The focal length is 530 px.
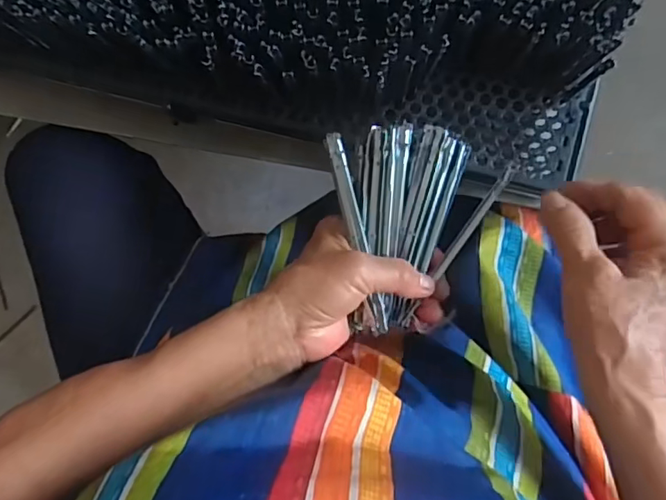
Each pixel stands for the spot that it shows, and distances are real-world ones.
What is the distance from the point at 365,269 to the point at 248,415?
0.350 ft

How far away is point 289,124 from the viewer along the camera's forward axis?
0.394 m

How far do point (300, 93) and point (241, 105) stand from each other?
0.053 meters

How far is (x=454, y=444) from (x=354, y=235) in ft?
0.438

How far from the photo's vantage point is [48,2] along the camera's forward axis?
0.315 metres

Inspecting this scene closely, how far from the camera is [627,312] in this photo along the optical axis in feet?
0.962

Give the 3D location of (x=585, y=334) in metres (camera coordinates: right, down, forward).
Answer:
(0.135, 0.043, 0.303)

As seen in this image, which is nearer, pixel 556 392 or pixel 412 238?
pixel 412 238

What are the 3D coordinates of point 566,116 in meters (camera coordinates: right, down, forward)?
(0.165, -0.097, 0.379)

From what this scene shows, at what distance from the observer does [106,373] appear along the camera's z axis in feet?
1.078

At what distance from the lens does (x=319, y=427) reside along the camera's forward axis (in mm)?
297

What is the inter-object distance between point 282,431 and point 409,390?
0.290ft

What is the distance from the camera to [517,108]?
382 mm

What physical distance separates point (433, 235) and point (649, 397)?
0.142 meters

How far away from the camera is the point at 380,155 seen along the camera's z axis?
1.122 ft

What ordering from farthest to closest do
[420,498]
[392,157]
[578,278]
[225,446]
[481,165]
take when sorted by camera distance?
[481,165]
[392,157]
[578,278]
[225,446]
[420,498]

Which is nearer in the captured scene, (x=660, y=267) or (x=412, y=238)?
(x=660, y=267)

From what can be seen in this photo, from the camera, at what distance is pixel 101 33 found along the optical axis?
0.319 metres

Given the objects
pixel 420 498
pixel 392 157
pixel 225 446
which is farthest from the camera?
pixel 392 157

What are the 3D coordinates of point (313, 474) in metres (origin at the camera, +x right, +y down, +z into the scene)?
(-0.010, 0.100, 0.253)

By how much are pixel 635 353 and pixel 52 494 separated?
0.321 metres

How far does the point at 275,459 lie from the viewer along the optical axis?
0.878 feet

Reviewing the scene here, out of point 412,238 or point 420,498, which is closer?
point 420,498
